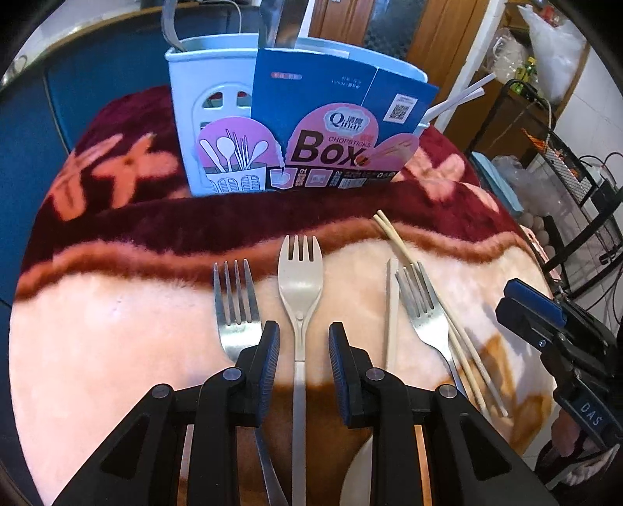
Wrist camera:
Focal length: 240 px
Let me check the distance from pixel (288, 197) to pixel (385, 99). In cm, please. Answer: Around 9.9 centimetres.
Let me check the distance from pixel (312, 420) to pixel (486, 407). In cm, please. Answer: Around 12.6 centimetres.
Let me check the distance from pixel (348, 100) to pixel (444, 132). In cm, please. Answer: Around 140.8 centimetres.
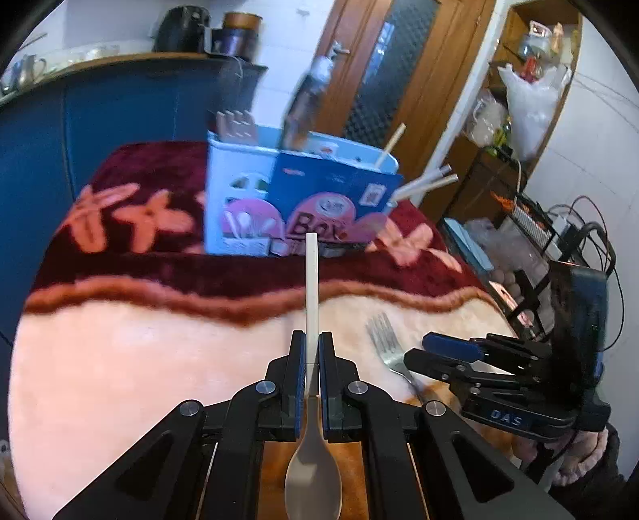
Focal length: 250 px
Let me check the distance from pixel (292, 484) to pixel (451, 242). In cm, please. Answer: Around 64.4 centimetres.
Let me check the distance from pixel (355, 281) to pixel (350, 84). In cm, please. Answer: Around 140.4 centimetres.
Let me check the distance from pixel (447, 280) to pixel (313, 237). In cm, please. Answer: Around 24.2 centimetres.
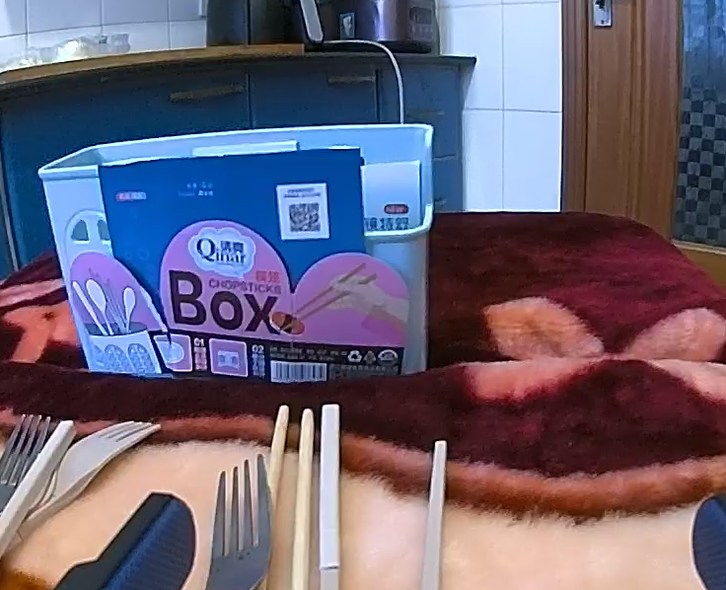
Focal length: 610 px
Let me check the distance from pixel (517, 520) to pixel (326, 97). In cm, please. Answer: Around 112.1 centimetres.
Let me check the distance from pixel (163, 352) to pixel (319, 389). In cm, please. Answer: Around 8.2 centimetres.
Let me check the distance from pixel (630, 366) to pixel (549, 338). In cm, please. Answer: Around 7.0 centimetres.
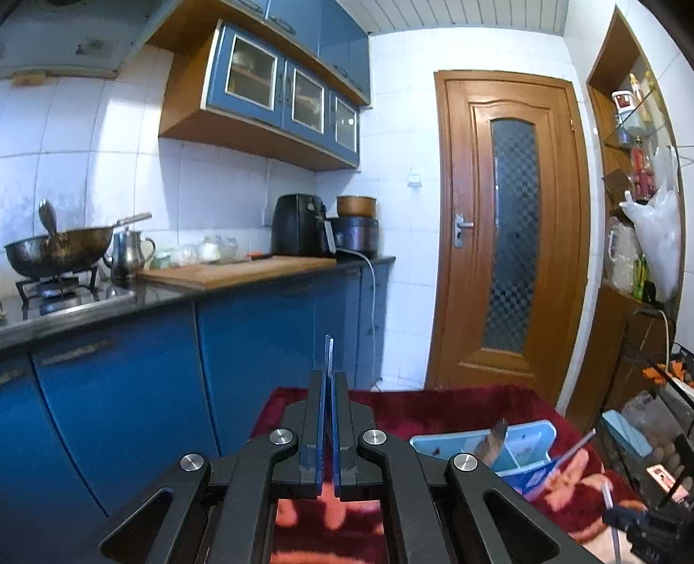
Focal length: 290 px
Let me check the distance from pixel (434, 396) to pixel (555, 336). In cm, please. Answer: Around 121.3 centimetres.
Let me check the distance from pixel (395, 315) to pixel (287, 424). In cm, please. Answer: Around 164.6 centimetres.
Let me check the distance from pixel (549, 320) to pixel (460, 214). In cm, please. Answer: Around 76.0 centimetres.
